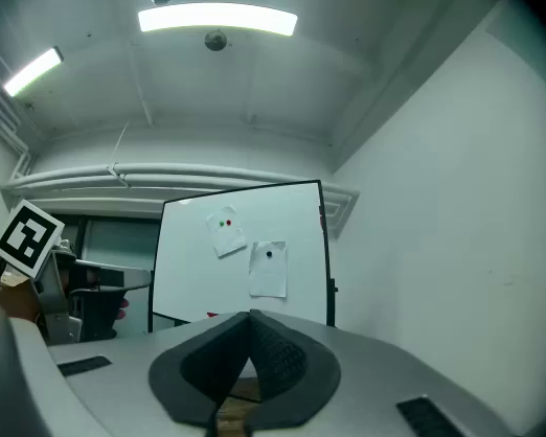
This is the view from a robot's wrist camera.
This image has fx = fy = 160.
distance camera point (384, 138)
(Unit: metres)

1.432 m

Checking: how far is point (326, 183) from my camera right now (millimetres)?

1634 mm

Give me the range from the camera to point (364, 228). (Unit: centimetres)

161.6 cm

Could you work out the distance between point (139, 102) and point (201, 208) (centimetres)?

198.9 cm

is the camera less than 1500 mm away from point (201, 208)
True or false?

true

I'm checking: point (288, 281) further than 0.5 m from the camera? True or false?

true

